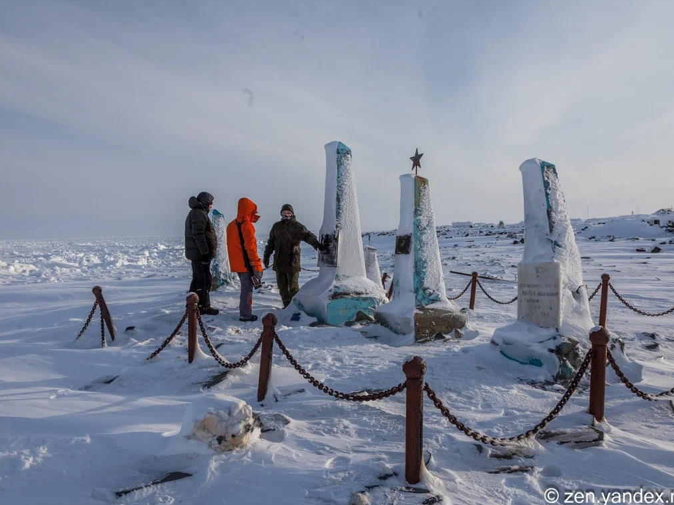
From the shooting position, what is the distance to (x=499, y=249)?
22.5m

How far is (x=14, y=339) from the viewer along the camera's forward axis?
7.07m

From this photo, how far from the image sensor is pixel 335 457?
2904 mm

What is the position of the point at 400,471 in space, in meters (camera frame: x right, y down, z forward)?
(0.43, 1.46, 2.67)

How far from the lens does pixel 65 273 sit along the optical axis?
61.3 ft

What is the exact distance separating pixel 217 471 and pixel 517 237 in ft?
93.0

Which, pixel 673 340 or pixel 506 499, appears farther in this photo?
pixel 673 340

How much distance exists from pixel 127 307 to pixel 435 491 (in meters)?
9.17

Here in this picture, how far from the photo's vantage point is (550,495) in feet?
8.15

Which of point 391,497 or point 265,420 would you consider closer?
point 391,497

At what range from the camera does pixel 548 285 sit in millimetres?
4876

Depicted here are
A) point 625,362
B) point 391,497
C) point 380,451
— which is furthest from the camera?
point 625,362

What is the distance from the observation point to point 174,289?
13.2 meters

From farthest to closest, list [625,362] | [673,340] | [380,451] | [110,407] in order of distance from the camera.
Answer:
[673,340] → [625,362] → [110,407] → [380,451]

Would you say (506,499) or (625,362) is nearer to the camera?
(506,499)

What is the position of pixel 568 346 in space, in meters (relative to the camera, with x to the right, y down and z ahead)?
(2.70, 1.10, 4.60)

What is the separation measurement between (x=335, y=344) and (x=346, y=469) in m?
3.28

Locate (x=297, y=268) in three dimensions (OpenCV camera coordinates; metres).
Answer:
(-0.79, 0.33, 8.22)

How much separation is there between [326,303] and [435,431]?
13.1 feet

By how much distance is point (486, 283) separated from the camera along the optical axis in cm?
1318

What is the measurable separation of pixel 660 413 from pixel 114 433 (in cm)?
465

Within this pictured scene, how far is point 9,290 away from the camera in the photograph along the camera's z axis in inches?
498

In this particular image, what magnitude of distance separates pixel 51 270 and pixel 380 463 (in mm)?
21713
